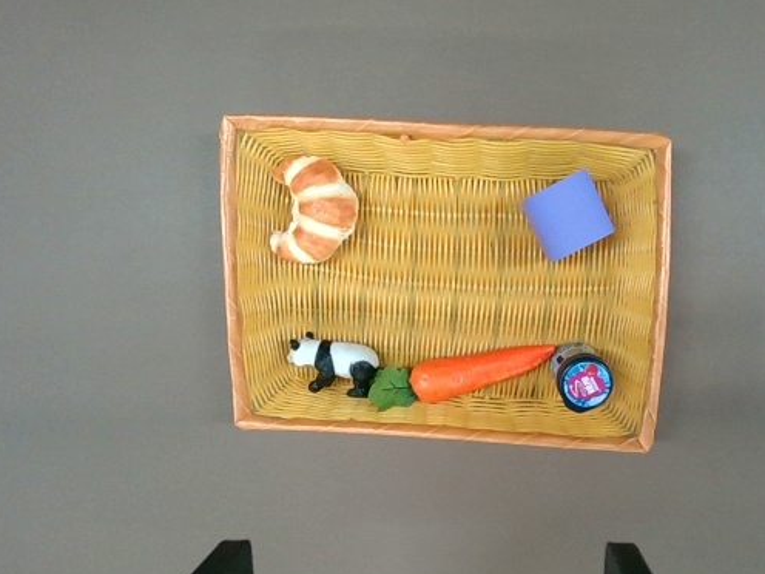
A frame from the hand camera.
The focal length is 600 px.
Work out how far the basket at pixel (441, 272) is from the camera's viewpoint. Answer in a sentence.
The camera is separated from the basket at pixel (441, 272) by 59.1 centimeters.
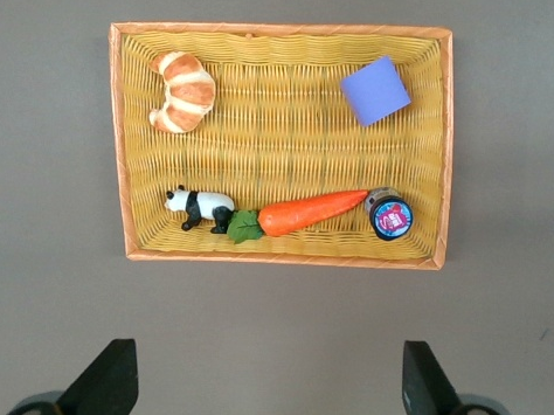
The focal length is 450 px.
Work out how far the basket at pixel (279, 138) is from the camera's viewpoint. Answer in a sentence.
The camera is separated from the basket at pixel (279, 138) by 59.0 centimeters.
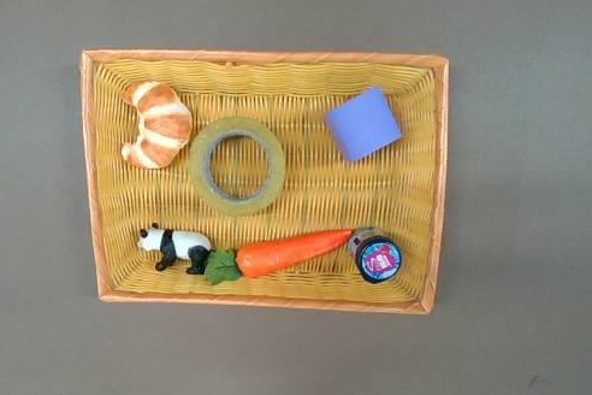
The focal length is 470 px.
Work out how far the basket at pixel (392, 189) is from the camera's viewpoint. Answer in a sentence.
The camera is separated from the basket at pixel (392, 189) by 56.1 centimeters.
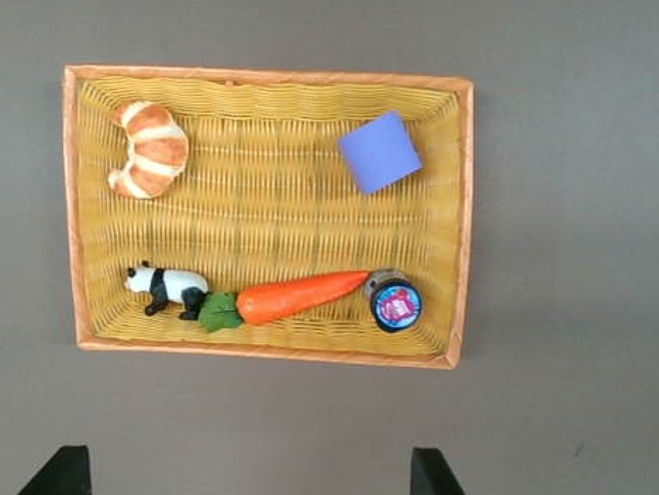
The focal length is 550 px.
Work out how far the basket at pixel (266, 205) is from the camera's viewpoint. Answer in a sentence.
The camera is separated from the basket at pixel (266, 205) by 59.2 centimeters.
